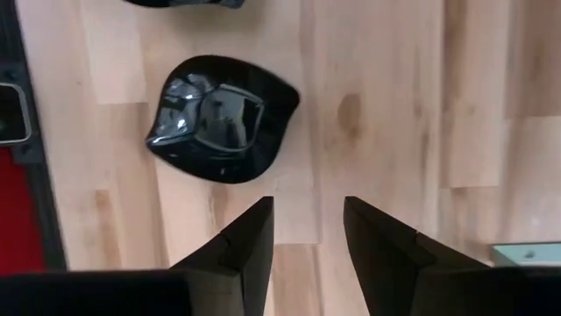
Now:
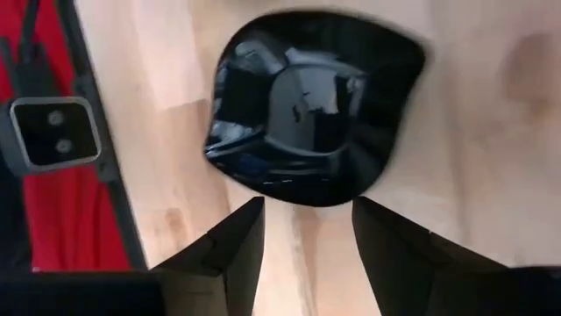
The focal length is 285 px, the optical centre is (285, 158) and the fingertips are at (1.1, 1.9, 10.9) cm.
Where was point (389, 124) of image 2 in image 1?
[278, 134]
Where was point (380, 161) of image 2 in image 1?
[271, 156]
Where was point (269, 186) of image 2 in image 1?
[197, 168]
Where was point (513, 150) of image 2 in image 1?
[342, 155]
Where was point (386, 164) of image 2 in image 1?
[274, 158]
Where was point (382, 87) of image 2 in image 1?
[273, 110]
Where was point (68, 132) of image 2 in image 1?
[3, 113]
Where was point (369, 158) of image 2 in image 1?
[264, 154]
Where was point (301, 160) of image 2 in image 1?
[219, 153]
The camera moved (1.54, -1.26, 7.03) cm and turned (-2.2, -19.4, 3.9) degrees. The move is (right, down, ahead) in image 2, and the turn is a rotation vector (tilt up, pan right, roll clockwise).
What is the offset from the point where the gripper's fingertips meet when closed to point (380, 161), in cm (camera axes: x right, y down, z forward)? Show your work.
In image 1: (271, 156)
Lens distortion: small
Corrected for the turn = (271, 156) rotated by (2.2, 19.4, -3.9) degrees = (369, 142)
Parallax in y = 142 - 161 = -19 px
Pixels from centre = 142 - 158 = -16 px
Depth = (focal length * move down - pixels from centre * move ahead) / parallax = (285 * (-1.26) - (-16) * 7.03) / (-19) = (-359.1 - (-112.48)) / (-19) = -246.62 / (-19) = 13.0 cm
Right of the camera = (x - centre x) * depth / focal length = (380 - 285) * 13.0 / 285 = 4.3 cm
Down from the camera = (y - centre y) * depth / focal length = (161 - 158) * 13.0 / 285 = 0.1 cm
Offset = (right, down, depth) - fingertips = (4.3, 0.1, 13.0) - (1.1, 1.9, 10.9) = (3.2, -1.8, 2.1) cm
Would closing now pinch that exact spot? no
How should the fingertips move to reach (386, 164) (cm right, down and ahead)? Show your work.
In image 1: (274, 158)
Lens distortion: small
Corrected for the turn = (274, 158) rotated by (2.2, 19.4, -3.9) degrees = (373, 144)
Parallax in y = 144 - 164 = -20 px
Pixels from centre = 144 - 158 = -14 px
Depth = (focal length * move down - pixels from centre * move ahead) / parallax = (285 * (-1.26) - (-14) * 7.03) / (-20) = (-359.1 - (-98.42)) / (-20) = -260.68 / (-20) = 13.0 cm
Right of the camera = (x - centre x) * depth / focal length = (386 - 285) * 13.0 / 285 = 4.6 cm
Down from the camera = (y - centre y) * depth / focal length = (164 - 158) * 13.0 / 285 = 0.3 cm
Offset = (right, down, depth) - fingertips = (4.6, 0.3, 13.0) - (1.1, 1.9, 10.9) = (3.5, -1.6, 2.1) cm
Would closing now pinch that exact spot? no
